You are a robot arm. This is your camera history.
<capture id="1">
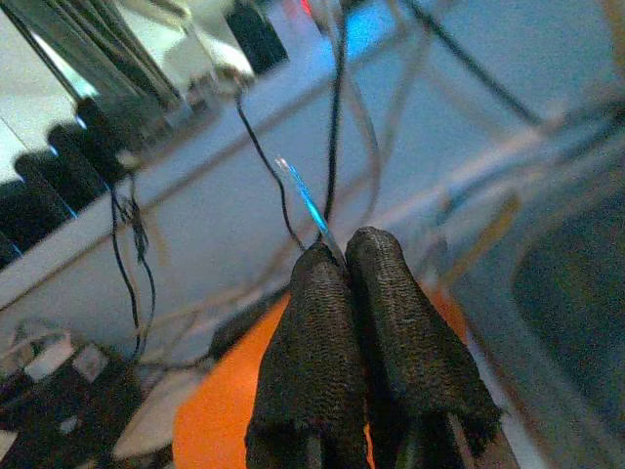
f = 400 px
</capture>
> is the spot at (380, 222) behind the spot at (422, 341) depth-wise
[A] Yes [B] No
A
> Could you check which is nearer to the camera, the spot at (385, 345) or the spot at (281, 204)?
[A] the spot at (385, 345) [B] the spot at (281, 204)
A
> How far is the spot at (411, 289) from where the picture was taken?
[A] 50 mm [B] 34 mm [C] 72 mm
C
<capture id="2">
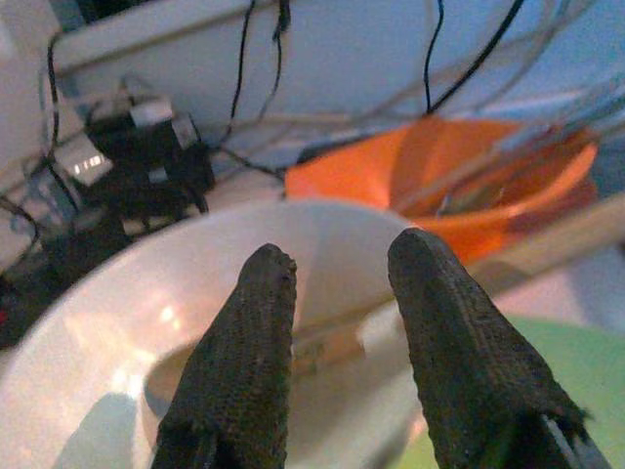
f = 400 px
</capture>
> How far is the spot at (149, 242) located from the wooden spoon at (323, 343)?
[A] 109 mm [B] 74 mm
A
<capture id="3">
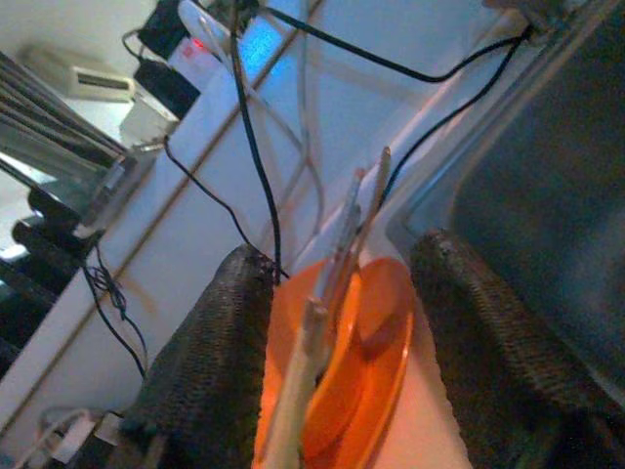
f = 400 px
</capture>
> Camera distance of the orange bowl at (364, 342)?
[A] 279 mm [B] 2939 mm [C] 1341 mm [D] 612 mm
A
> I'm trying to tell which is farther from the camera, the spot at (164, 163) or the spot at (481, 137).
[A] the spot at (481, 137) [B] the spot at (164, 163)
B
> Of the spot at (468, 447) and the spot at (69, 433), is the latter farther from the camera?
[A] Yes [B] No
A
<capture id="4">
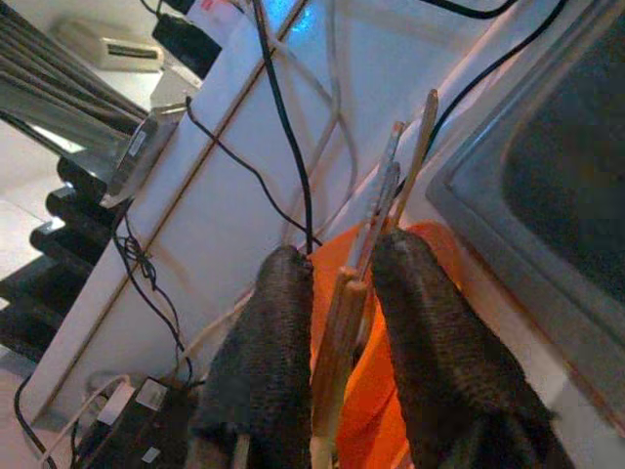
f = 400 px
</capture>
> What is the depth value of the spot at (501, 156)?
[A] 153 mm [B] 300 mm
B
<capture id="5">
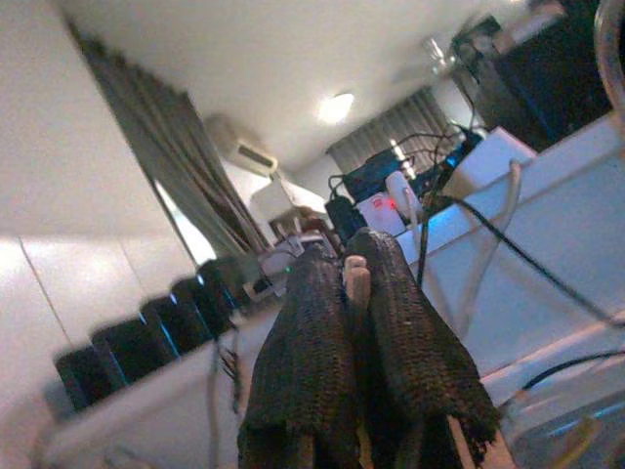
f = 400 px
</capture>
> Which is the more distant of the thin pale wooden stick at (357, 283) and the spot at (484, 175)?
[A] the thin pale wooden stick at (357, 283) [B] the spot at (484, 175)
B
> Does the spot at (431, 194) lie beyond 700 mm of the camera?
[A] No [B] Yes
A
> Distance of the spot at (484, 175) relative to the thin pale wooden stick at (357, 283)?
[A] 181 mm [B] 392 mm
B
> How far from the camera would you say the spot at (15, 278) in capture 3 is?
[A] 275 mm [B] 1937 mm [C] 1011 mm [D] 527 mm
D
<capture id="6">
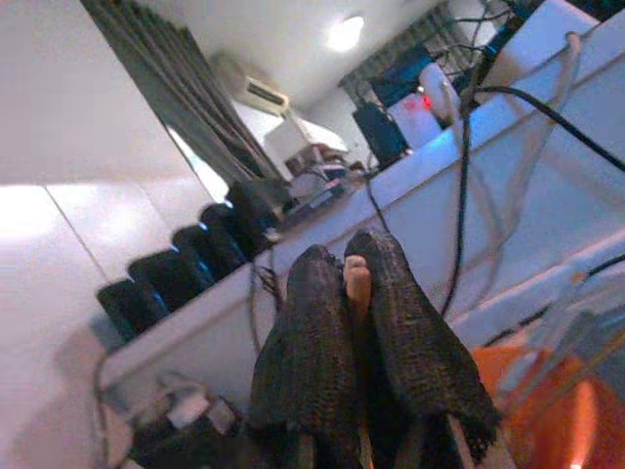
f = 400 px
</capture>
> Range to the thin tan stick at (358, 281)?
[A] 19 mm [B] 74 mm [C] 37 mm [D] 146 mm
B
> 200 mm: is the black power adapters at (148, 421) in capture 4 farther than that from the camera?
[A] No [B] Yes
B
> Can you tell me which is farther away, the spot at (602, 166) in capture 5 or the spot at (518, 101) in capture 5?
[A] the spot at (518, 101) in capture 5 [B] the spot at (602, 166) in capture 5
A
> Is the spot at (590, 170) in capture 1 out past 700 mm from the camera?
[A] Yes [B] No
B
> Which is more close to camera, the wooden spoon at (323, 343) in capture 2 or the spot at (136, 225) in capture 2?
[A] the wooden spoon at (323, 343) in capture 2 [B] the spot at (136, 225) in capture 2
A
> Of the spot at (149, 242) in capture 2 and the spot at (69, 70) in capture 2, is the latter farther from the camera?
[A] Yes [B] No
A
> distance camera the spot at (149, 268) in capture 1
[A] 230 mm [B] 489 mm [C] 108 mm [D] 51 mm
B
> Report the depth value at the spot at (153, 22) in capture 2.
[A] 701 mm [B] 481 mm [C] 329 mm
B
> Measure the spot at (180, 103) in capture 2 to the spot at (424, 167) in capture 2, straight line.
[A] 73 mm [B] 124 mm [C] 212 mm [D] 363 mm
D
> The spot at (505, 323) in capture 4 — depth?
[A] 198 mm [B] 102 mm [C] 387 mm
A
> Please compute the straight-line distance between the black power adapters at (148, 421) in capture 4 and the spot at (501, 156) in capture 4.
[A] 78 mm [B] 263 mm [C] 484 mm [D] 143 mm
C
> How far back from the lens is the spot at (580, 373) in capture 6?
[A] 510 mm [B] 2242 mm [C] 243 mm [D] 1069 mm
C
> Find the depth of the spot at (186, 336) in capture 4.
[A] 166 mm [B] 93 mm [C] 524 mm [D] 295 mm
C
